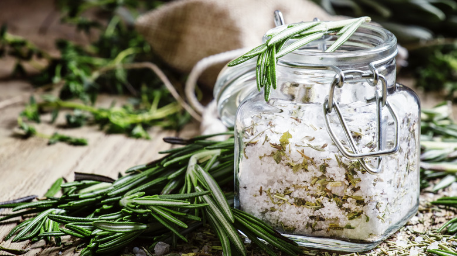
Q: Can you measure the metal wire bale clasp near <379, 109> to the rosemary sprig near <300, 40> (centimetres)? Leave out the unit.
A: 3.5
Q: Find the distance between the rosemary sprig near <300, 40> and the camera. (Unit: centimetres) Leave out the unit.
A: 22.9
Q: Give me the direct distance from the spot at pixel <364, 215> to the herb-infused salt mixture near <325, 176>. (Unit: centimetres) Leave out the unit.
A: 1.9
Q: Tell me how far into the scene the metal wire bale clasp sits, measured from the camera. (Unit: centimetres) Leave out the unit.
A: 22.4
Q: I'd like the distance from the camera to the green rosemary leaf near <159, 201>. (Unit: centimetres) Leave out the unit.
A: 23.8
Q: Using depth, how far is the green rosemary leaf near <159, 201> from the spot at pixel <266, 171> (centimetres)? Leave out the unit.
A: 3.9
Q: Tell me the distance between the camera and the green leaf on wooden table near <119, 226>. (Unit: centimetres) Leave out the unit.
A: 23.4
